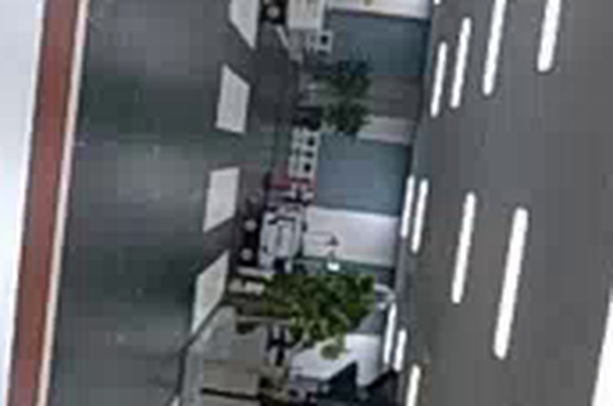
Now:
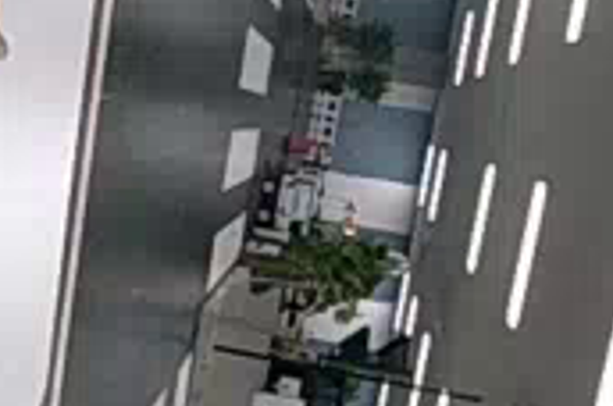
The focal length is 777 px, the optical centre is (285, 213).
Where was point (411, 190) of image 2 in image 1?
[394, 222]
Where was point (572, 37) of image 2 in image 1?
[543, 65]
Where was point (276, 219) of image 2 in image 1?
[259, 257]
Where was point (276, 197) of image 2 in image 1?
[258, 235]
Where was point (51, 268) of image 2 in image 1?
[3, 336]
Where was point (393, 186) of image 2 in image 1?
[376, 219]
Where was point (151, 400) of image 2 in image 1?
out of view
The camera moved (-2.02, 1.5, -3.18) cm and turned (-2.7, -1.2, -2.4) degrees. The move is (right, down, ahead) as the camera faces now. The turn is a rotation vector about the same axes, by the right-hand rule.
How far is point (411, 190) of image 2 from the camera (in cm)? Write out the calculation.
Same point in image 1: (394, 222)
Lens distortion: small
Without the rotation = (394, 222) rotated by (2.7, 1.2, 2.4) degrees = (411, 190)
Disparity in x = 411 − 411 = 0 px, too small to triangulate
Depth by eye ≈ 1264.7 cm
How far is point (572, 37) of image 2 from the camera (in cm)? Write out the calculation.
Same point in image 1: (543, 65)
Lens distortion: small
Without the rotation = (543, 65) rotated by (2.7, 1.2, 2.4) degrees = (571, 37)
Disparity in x = 571 − 572 = -1 px, too small to triangulate
Depth by eye ≈ 640.1 cm
